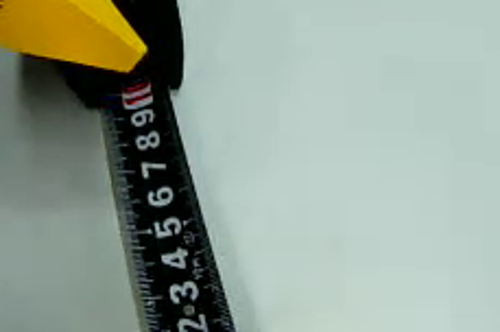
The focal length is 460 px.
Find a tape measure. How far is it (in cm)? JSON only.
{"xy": [184, 304], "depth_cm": 11.2}
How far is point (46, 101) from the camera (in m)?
0.172
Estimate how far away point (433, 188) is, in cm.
14.2
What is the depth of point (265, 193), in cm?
14.8
